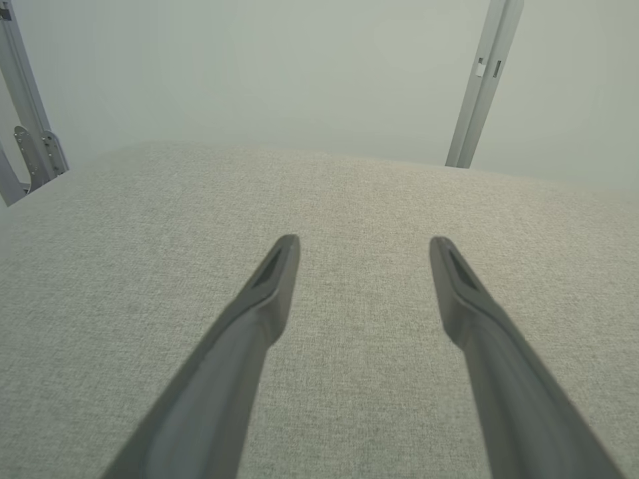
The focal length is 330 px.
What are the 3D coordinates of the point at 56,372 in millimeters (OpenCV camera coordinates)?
(-152, 77, 199)

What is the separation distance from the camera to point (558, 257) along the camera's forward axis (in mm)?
287

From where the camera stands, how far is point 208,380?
0.212 ft

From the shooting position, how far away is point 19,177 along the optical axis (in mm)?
807

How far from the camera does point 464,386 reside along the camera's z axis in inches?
7.67

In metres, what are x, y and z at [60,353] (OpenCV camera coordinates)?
(-0.155, 0.069, 0.207)

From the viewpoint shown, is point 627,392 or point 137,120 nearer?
point 627,392

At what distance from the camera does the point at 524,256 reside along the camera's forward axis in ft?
0.94

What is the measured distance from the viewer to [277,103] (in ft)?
2.46

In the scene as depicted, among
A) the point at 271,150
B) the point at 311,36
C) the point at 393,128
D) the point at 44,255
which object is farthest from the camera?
the point at 393,128

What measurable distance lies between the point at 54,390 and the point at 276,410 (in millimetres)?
125

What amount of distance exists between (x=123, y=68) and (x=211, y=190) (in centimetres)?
59.0

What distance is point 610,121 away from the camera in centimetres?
69.3

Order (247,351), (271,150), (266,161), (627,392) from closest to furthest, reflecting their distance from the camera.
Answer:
(247,351) → (627,392) → (266,161) → (271,150)

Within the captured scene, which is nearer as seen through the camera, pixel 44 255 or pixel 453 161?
pixel 44 255

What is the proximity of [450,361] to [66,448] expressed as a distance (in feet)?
0.71

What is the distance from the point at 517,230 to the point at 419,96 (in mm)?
500

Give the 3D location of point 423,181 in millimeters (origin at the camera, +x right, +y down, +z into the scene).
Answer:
(139, -78, 417)

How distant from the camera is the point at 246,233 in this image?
0.30 metres

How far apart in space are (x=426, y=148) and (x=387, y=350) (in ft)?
2.22

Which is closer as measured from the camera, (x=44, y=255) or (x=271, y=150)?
(x=44, y=255)

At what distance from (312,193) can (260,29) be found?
1.655ft

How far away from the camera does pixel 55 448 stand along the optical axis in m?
0.17
